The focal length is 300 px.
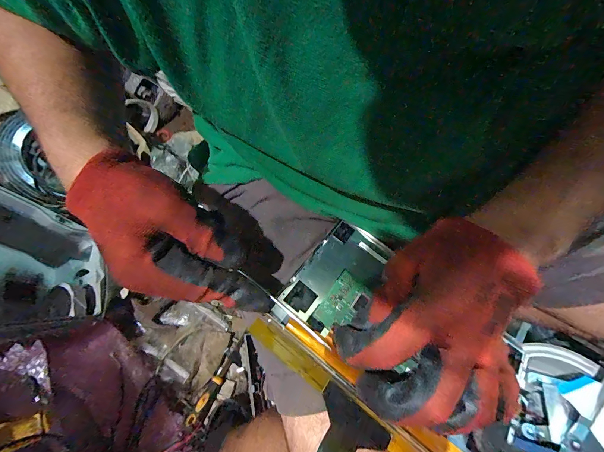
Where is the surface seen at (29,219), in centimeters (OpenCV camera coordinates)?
(-54.8, -1.3, 58.4)

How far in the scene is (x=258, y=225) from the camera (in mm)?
282

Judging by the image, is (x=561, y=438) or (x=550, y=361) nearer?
(x=561, y=438)

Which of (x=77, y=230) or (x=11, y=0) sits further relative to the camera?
(x=77, y=230)

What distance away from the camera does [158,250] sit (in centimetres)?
19.4

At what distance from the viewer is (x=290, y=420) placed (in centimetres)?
23.2

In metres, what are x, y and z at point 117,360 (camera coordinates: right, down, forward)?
(-0.358, 0.260, 0.570)

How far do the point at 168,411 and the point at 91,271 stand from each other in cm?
32.9

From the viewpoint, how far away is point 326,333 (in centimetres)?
22.6

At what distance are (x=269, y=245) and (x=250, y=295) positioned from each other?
0.240 feet

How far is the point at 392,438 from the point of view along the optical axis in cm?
21.0

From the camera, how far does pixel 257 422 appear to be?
0.342 metres

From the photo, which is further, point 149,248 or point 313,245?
point 313,245

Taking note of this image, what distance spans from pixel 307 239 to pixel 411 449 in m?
0.172

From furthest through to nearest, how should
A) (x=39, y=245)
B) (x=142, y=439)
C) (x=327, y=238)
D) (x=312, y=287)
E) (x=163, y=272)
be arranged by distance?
(x=39, y=245) → (x=142, y=439) → (x=327, y=238) → (x=312, y=287) → (x=163, y=272)

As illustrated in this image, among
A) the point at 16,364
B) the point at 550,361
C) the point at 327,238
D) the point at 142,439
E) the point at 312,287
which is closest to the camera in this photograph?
the point at 312,287

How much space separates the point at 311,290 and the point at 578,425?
0.928ft

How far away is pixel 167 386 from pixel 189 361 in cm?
5.9

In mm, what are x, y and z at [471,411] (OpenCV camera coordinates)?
(99, 109, 177)

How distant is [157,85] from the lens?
0.902 metres

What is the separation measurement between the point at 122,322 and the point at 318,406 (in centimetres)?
61.9

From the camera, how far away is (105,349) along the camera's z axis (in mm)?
562

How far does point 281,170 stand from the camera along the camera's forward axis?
0.272 m
